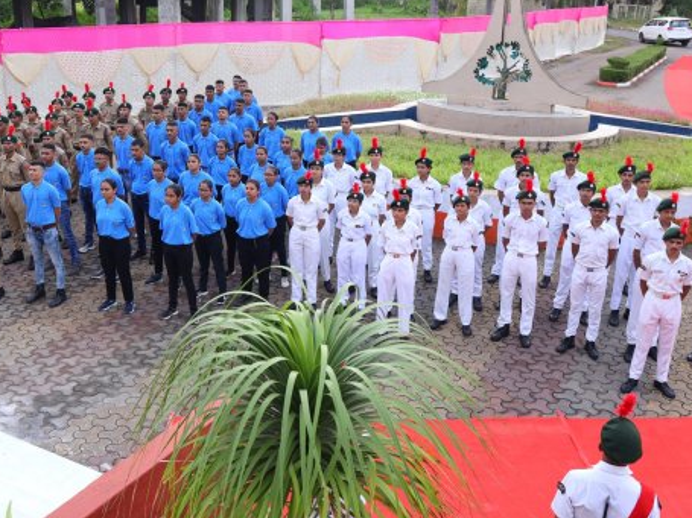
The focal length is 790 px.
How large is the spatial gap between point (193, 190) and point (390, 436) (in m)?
6.12

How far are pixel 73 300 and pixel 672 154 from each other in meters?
10.4

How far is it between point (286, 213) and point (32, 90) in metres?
8.90

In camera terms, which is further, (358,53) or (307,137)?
(358,53)

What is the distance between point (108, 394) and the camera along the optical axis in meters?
6.74

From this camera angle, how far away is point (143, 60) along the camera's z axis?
16.7 metres

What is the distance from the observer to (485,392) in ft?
22.6

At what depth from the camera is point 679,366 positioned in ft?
24.9

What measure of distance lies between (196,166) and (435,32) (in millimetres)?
14687

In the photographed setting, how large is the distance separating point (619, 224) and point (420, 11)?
43.1m

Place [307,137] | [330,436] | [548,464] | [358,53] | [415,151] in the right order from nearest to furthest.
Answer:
[330,436]
[548,464]
[307,137]
[415,151]
[358,53]

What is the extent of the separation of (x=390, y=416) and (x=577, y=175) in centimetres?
718

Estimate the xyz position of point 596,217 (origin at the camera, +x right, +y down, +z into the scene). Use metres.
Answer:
(2.35, -0.39, 7.54)

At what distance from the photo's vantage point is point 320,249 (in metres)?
8.85

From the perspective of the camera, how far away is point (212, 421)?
328cm

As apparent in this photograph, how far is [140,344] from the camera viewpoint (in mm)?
7773

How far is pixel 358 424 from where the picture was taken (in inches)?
125

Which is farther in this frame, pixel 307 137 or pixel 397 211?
pixel 307 137

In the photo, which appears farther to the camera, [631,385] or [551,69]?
[551,69]

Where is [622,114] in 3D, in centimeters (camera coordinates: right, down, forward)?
(630, -330, 1831)

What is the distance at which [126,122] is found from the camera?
11855mm

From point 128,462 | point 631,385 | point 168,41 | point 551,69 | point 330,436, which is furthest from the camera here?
point 551,69

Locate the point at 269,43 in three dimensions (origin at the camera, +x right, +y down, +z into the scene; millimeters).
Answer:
(-1805, -5110, 18484)
